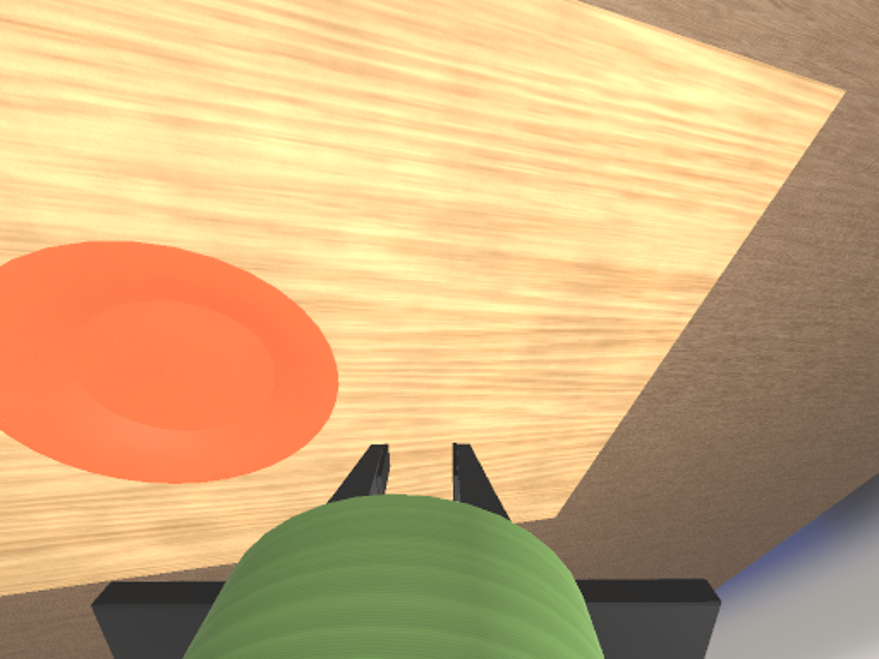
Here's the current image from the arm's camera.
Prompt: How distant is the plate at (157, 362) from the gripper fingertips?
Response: Roughly 20.2 cm.

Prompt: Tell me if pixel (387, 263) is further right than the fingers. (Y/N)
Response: N

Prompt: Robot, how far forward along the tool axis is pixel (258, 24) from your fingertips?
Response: 7.7 cm or so.

